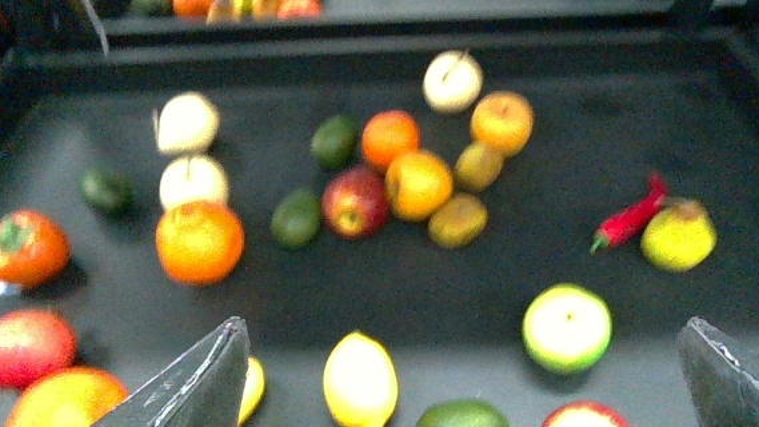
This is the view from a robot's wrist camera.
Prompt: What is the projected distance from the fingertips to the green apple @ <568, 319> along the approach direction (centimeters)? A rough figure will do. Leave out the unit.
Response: 32

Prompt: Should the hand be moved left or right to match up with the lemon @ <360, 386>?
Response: left

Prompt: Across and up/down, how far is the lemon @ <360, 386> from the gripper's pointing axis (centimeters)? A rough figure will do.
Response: left by 6 / down by 30

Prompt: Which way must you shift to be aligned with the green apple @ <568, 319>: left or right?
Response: right

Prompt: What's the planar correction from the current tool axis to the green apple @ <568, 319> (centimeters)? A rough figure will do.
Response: right by 14 / down by 27

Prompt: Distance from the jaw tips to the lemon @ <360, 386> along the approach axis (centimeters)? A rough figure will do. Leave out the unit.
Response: 27

